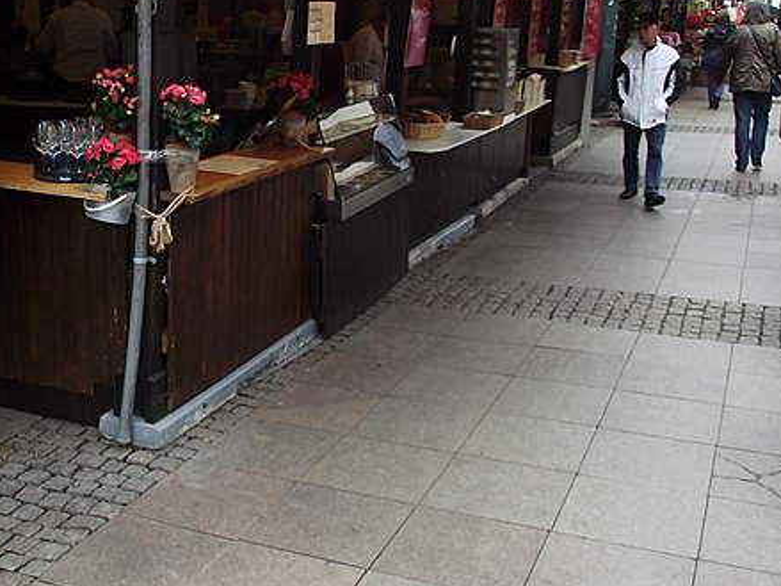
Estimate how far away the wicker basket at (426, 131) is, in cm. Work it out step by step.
Opposite edges: (405, 132), (446, 131)
Physical size ≈ 32.8 cm
Apparent size = √((446 − 405)² + (132 − 131)²) = 41 px
Focal length ≈ 1010 px
Distance = focal length × physical size ÷ apparent size = 1010 × 32.8 ÷ 41 = 808.0 cm
